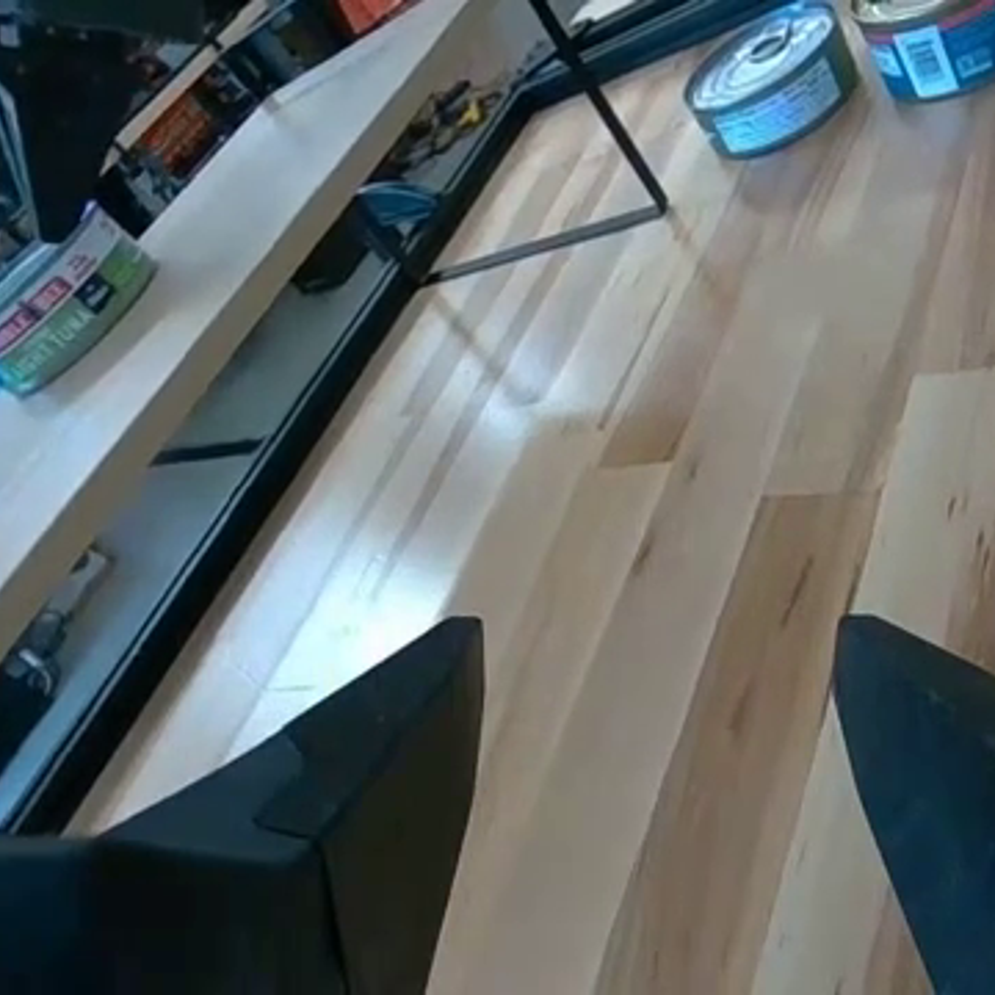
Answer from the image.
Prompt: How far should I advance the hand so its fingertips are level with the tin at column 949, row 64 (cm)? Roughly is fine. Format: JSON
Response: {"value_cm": 33}

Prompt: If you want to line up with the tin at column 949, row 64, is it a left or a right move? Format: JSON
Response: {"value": "right"}

